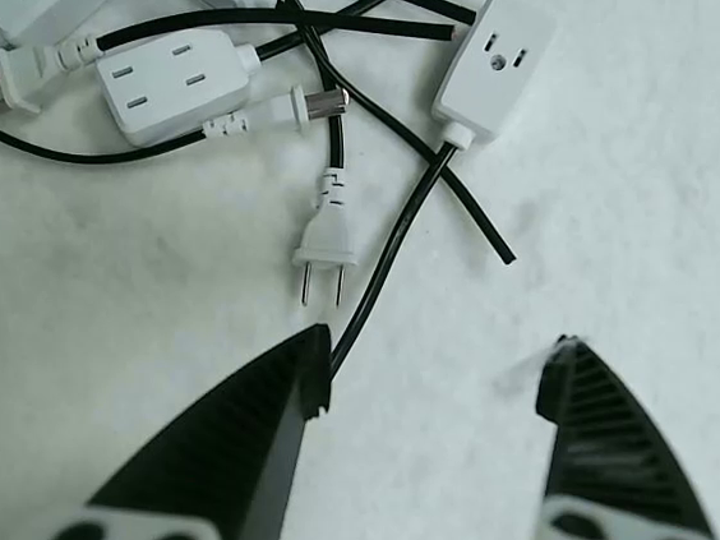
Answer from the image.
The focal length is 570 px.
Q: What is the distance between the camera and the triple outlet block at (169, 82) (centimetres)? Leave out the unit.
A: 20
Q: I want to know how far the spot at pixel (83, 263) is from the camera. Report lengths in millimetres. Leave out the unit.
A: 214
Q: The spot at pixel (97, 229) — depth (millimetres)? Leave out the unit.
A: 216
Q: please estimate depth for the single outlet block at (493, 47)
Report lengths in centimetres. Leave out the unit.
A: 21
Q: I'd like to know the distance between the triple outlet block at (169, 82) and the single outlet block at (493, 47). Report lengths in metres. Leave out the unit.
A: 0.12
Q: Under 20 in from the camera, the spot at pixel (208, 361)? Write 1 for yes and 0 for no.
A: 1
